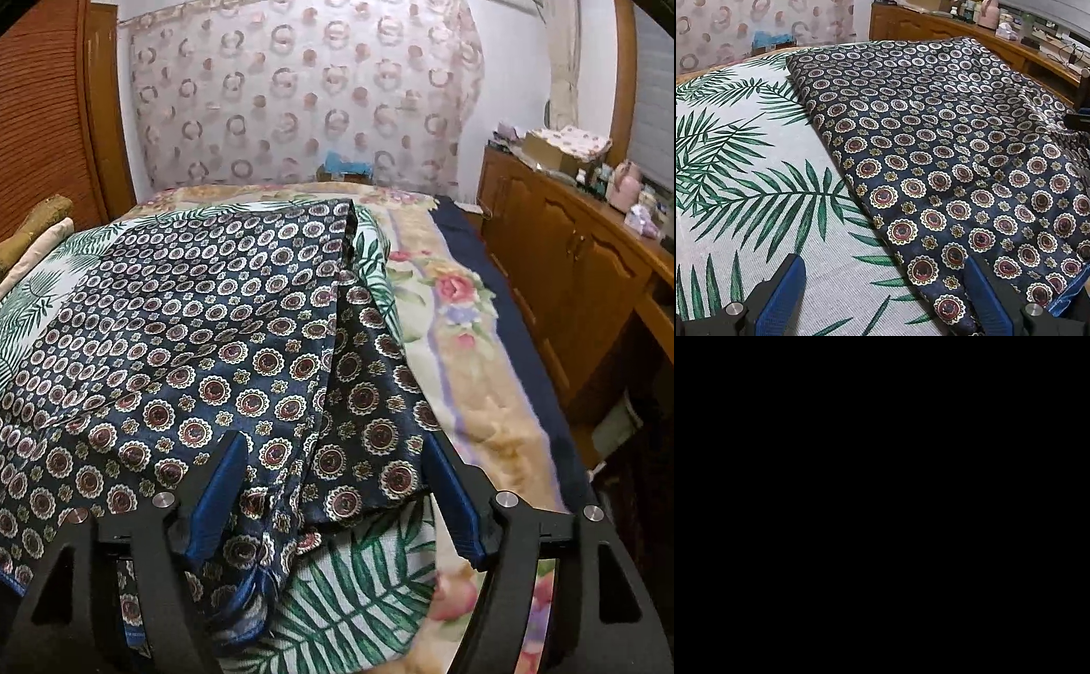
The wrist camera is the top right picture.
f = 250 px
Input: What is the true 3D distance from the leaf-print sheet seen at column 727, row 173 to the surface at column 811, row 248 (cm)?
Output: Just about 9.3 cm.
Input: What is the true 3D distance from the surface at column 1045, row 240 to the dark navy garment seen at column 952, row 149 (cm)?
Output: Just about 9.4 cm.
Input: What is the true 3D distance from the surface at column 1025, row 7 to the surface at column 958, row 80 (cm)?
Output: Just about 167.6 cm.
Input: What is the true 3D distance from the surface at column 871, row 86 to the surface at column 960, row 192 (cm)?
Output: Just about 14.4 cm.
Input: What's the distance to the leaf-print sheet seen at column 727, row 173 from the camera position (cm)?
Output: That's 16.1 cm.
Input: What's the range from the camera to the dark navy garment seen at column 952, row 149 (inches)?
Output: It's about 7.3 in away.
